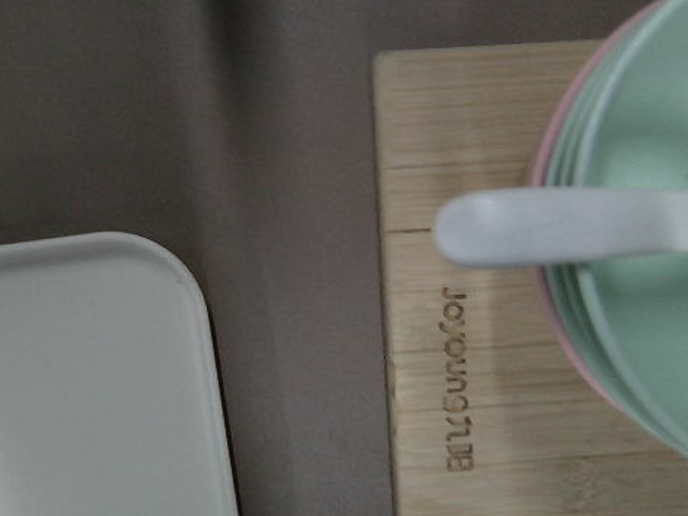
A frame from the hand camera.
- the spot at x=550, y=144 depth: 7.0 inches
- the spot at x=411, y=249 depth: 9.7 inches
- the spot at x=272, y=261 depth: 10.3 inches
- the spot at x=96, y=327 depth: 10.3 inches
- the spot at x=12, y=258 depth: 10.1 inches
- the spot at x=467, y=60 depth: 9.4 inches
